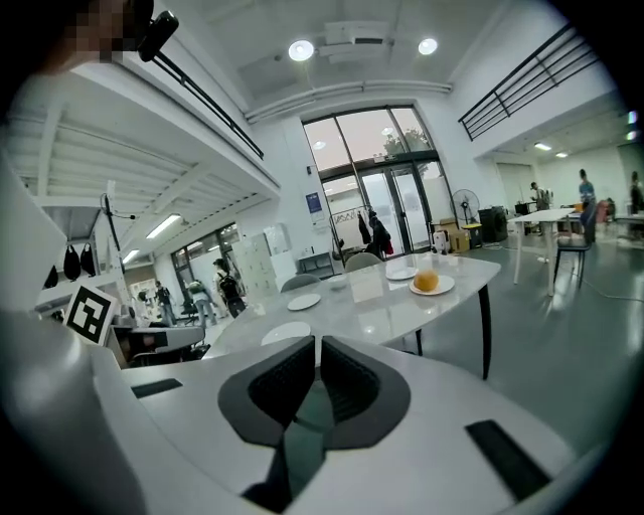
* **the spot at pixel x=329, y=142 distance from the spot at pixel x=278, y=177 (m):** 1.7
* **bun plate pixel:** x=444, y=286
